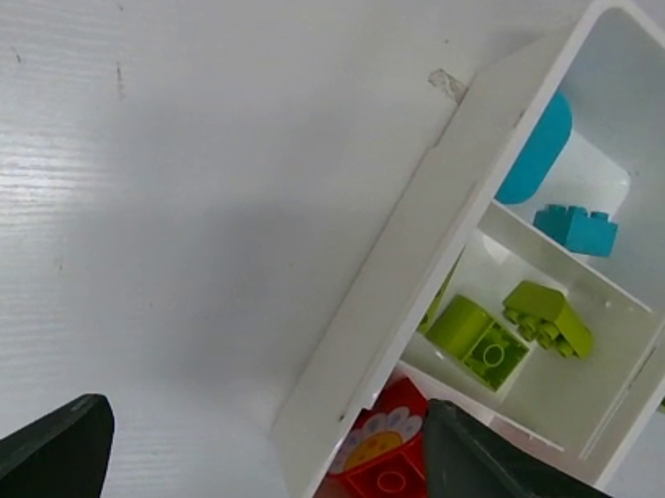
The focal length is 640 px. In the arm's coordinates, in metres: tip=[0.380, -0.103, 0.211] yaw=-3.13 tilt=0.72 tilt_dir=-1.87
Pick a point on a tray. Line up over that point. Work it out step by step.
Tray: pixel (381, 311)
Going straight down, the gripper lands at: (175, 297)
Gap right in the image ≈ 0.090 m
Gap up in the image ≈ -0.001 m
Image right, in the arm's axes = (cos(yaw), sin(yaw)) = (cos(-3.13), sin(-3.13)) = (-1.000, -0.012)
Image up, in the arm's axes = (-sin(yaw), cos(yaw)) = (0.012, -1.000)
Move = gap right * image right + gap up * image up = 0.090 * (-1.000, -0.012) + (-0.001) * (0.012, -1.000) = (-0.090, 0.000) m
Target = tip + move = (0.380, -0.103) + (-0.090, 0.000) = (0.290, -0.103) m
Length of the move = sqrt((-0.090)^2 + 0.000^2) = 0.090 m
Lined up before moving (within 0.02 m)? 0.090 >= 0.02, so no
